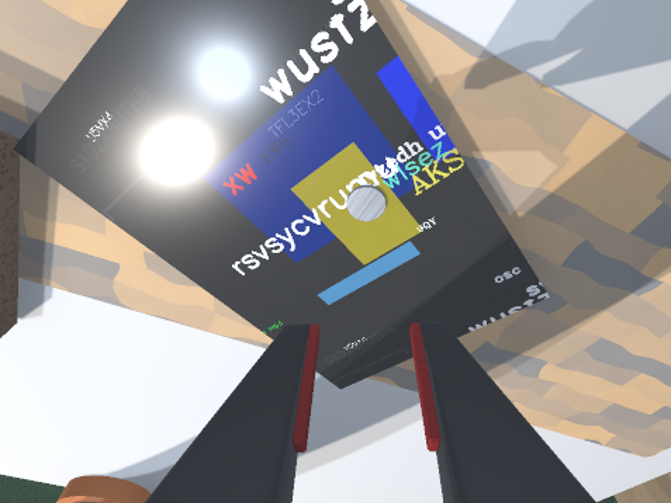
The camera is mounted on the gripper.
1. Please find the distance between the coin and the gripper's fingertips. Report lengths in centimeters. Leave out the unit.
8.6
2. Is the gripper's aim off the book by no more than 2 cm? Reply YES or NO.
NO
3. Relative to my fingertips, how far to the side is the surface at (654, 304) in centimeters? Leave out the unit. Use signs: + is right.
+18.5
4. How far are you from the surface at (512, 27)? Measure from the fingertips. Report lengths in centimeters. Leave out the unit.
13.1
5. How far must I push the gripper forward so the fingertips line up with the book in centimeters? Leave out the unit.
8.8
